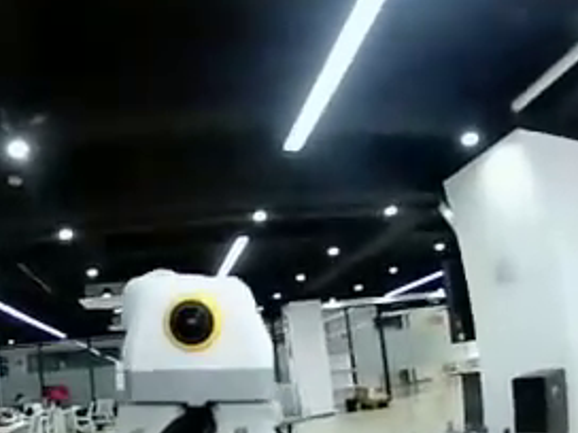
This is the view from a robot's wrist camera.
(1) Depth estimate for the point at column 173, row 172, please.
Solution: Approx. 333.1 centimetres
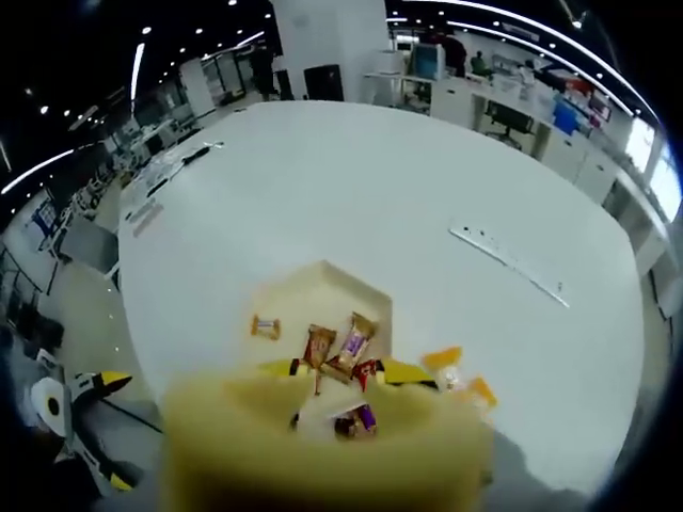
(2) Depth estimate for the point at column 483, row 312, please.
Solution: Approx. 26.7 centimetres
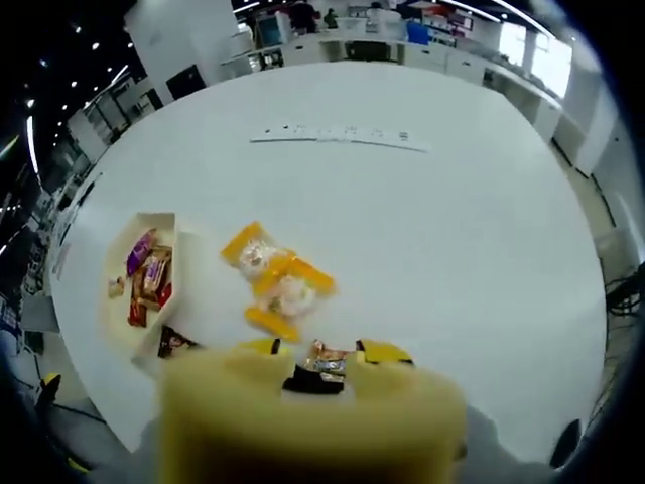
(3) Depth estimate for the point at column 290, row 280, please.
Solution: Approx. 18.0 centimetres
